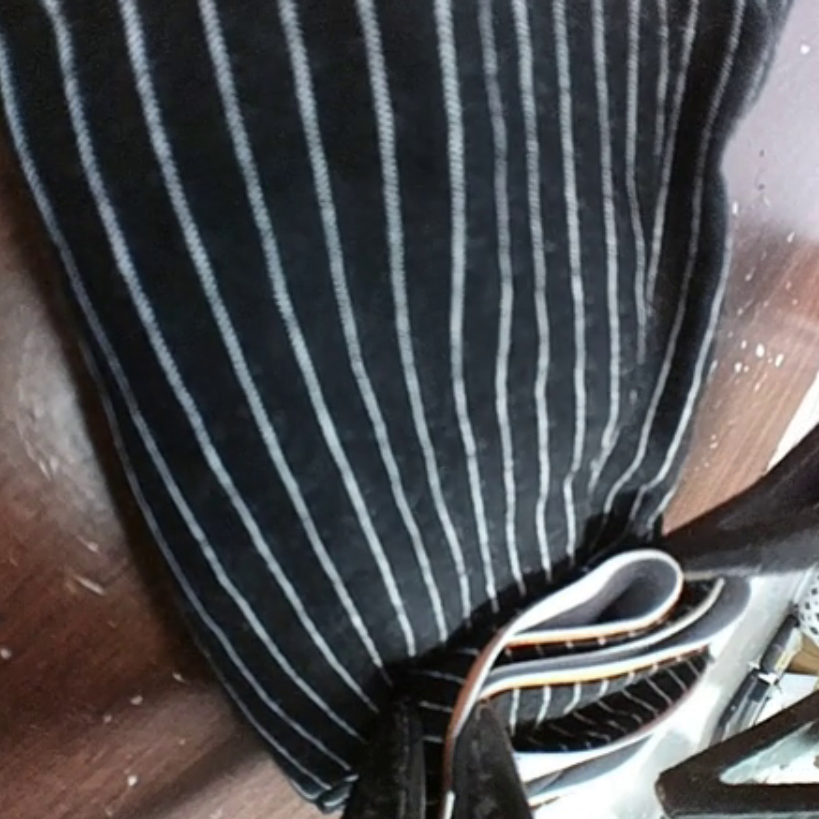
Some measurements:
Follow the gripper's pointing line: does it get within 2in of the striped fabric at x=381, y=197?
No

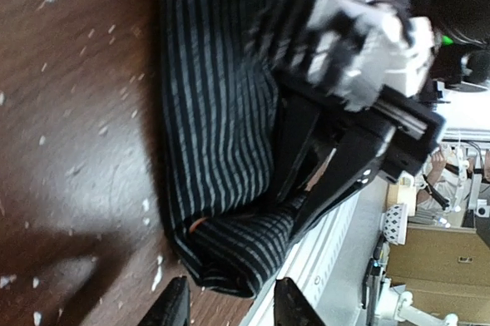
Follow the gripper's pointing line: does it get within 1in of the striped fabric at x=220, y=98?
No

